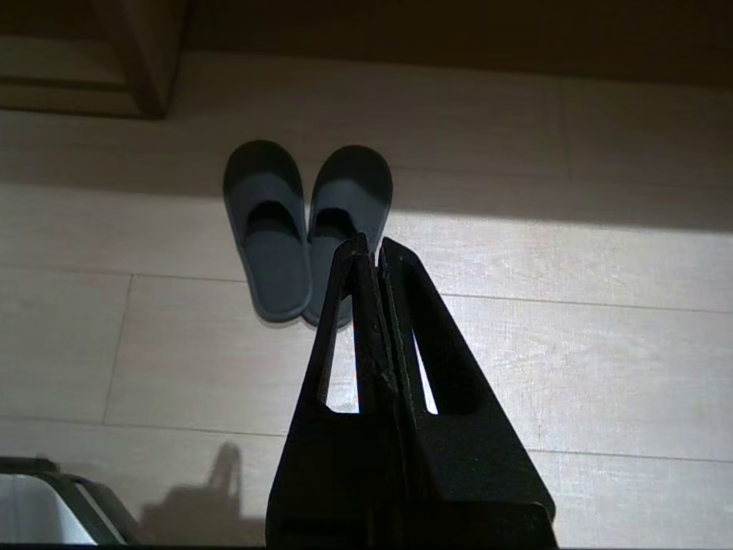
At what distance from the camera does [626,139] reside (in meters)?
0.823

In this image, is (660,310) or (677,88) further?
(677,88)

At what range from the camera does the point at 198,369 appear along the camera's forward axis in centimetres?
64.9

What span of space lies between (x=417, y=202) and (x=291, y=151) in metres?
0.202

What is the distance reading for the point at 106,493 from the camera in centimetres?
57.9

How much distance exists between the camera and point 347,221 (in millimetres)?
683

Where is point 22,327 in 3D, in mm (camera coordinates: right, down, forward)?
(-448, 69, 644)

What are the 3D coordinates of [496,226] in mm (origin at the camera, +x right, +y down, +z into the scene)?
(184, -70, 755)

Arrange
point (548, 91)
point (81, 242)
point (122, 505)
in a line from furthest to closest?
point (548, 91) → point (81, 242) → point (122, 505)

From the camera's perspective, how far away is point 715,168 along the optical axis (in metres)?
0.818

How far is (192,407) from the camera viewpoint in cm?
63.3

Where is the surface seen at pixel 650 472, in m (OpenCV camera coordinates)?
(0.347, 0.243, 0.657)

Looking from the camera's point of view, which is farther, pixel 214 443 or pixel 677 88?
pixel 677 88

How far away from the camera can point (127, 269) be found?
685mm

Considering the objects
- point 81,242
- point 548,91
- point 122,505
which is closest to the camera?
point 122,505

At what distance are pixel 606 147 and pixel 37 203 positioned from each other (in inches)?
33.31

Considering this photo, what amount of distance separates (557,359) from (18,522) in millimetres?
608

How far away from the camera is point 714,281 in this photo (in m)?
0.754

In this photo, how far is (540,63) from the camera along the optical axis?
2.824 ft

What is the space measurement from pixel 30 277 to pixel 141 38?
0.349 m

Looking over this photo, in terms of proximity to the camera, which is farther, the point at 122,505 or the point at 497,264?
the point at 497,264

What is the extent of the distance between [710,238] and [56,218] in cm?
93.5

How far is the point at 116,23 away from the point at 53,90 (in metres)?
0.183
